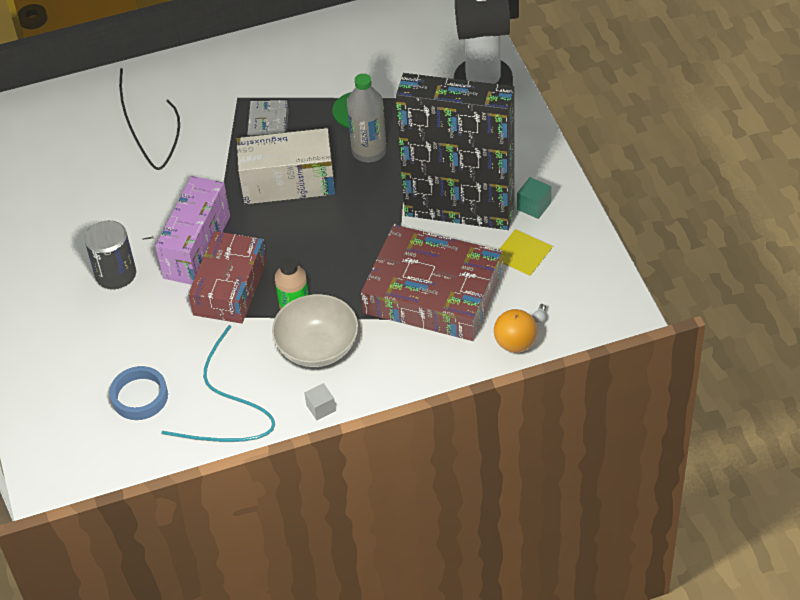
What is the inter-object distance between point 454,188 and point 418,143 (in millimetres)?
119

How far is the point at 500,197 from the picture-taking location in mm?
3112

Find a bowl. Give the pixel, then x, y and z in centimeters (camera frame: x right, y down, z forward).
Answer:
(315,330), at (-14.6, 5.3, 304.9)

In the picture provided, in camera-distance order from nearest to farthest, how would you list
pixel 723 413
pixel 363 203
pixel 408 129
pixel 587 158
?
1. pixel 408 129
2. pixel 363 203
3. pixel 723 413
4. pixel 587 158

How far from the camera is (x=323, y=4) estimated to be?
140.34 inches

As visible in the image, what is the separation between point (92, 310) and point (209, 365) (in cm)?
25.1

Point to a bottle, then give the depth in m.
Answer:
(366, 121), 3.214 m

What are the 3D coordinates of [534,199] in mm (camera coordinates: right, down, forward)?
(240, -179, 3159)

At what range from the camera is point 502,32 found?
10.647 feet

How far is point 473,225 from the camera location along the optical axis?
318.6cm

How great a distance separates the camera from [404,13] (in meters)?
3.552

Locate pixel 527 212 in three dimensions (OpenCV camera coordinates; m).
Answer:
(0.230, -0.158, 3.194)

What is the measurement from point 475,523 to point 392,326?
0.378 meters

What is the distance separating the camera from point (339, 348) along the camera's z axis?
3.020 metres

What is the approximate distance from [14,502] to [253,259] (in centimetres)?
58.5

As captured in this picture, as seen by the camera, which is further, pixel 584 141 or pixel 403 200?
pixel 584 141

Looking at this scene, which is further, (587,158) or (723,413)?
(587,158)

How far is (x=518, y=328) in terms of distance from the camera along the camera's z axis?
2954 mm

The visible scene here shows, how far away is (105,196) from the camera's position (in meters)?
3.278
